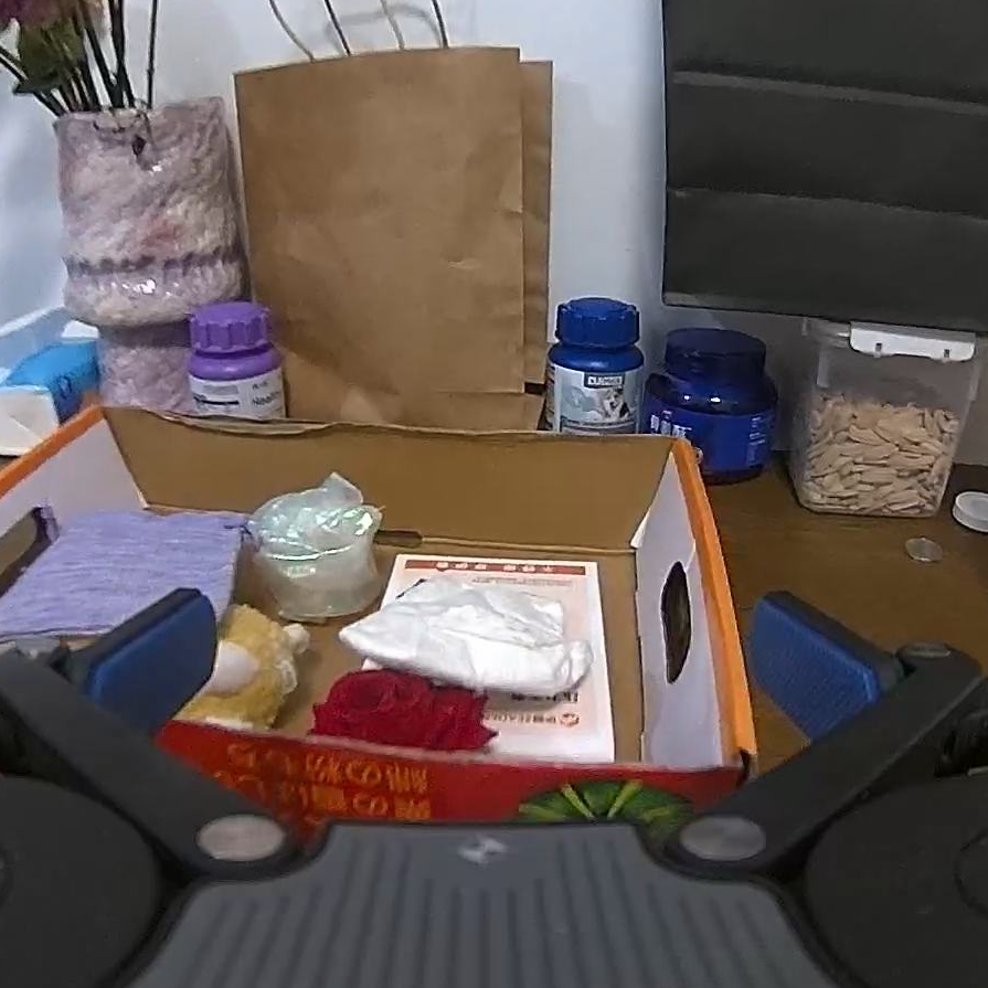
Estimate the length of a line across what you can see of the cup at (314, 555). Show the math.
True size ≈ 5.8 cm
Endpoints: (261, 578), (379, 529)
Apparent size = √((379 − 261)² + (578 − 529)²) = 128 px
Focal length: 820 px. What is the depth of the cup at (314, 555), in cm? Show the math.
Depth = focal length × true size / apparent size = 820 × 5.8 / 128 = 37.2 cm
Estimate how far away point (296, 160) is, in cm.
51.6
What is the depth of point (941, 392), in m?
0.428
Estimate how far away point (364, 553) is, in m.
0.362
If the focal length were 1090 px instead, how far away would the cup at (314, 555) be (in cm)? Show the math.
Depth = focal length × true size / apparent size = 1090 × 5.8 / 128 = 49.4 cm
